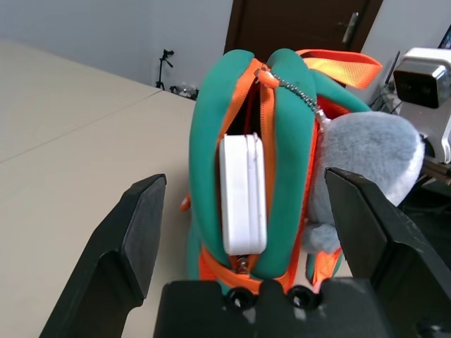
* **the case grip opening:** 3.0 cm
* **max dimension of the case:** 8.3 cm
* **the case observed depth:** 18.7 cm
